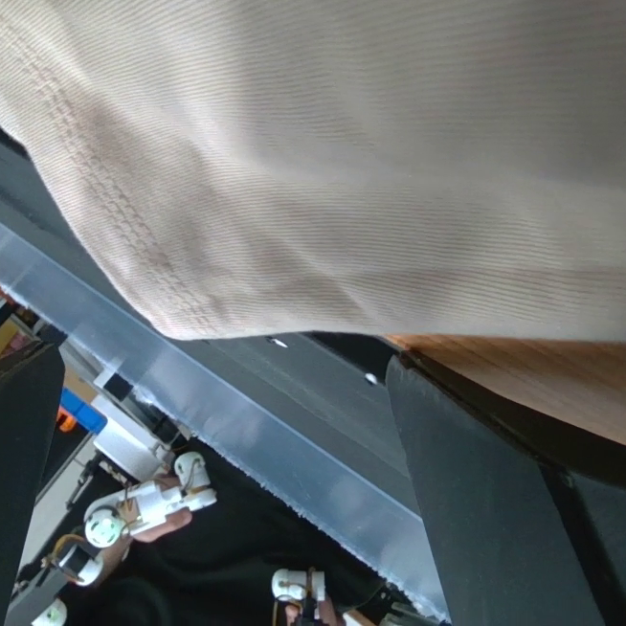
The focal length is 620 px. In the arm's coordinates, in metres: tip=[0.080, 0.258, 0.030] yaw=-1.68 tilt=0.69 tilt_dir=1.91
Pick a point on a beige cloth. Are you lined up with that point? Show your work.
Beige cloth: at (497, 136)
Going straight down, the gripper lands at: (232, 346)
Gap right in the picture ≈ 0.026 m
Gap up in the picture ≈ 0.083 m
Picture right, in the arm's axes = (cos(yaw), sin(yaw)) = (cos(-1.68), sin(-1.68)) = (-0.109, -0.994)
Picture up, in the arm's axes = (-sin(yaw), cos(yaw)) = (0.994, -0.109)
Move = gap right × picture right + gap up × picture up = 0.026 × (-0.109, -0.994) + 0.083 × (0.994, -0.109) = (0.080, -0.035) m
Target = tip + move = (0.080, 0.258) + (0.080, -0.035) = (0.160, 0.223) m
Length of the move = √(0.080² + (-0.035)²) = 0.087 m
Lined up (within 0.02 m)? 0.087 ≥ 0.02, so no
